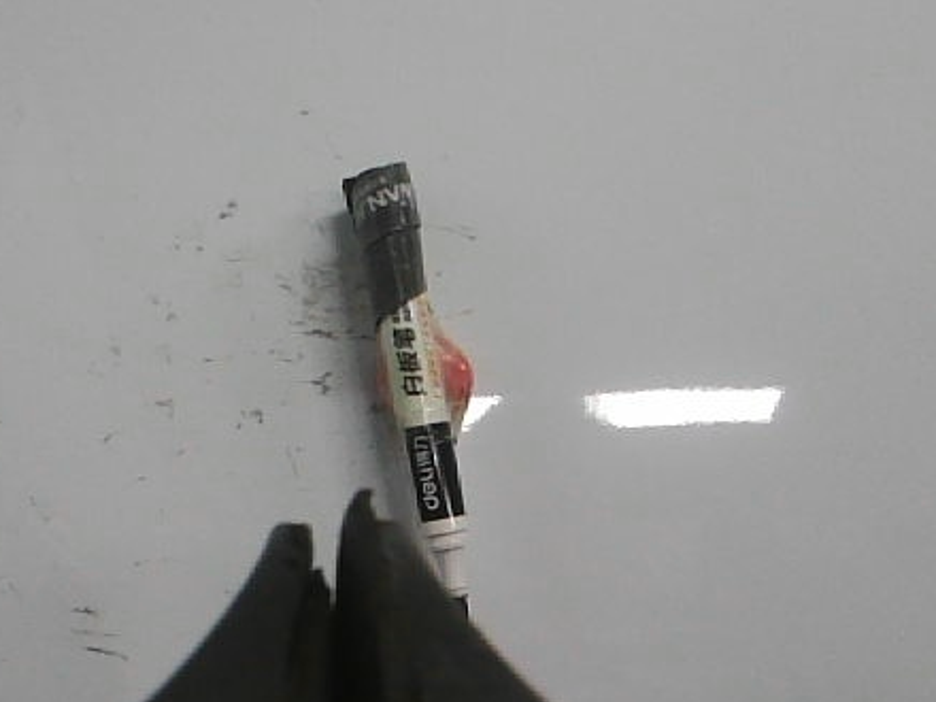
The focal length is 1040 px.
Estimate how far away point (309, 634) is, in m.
0.104
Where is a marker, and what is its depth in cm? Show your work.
Location: (424, 369)
Edge pixels: (369, 171), (465, 520)
Apparent size = √((465 - 369)² + (520 - 171)²) = 362 px
True size ≈ 11.1 cm
Depth = focal length · true size / apparent size = 1040 · 11.1 / 362 = 31.9 cm
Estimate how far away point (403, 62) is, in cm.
34.7
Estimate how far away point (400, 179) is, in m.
0.318
